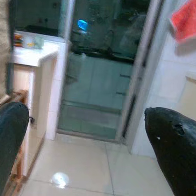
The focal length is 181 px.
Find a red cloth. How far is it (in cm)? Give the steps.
Location: (190, 18)
Endpoints: (185, 3), (194, 37)
Span in the image = sqrt((194 - 185)^2 + (37 - 3)^2) = 35 px
Actual span ≈ 20.8 cm
Depth = focal length * actual span / span in the image = 181 * 20.8 / 35 = 107.6 cm
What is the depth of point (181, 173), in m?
0.071
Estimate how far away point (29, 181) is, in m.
1.029
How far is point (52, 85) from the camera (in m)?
1.276
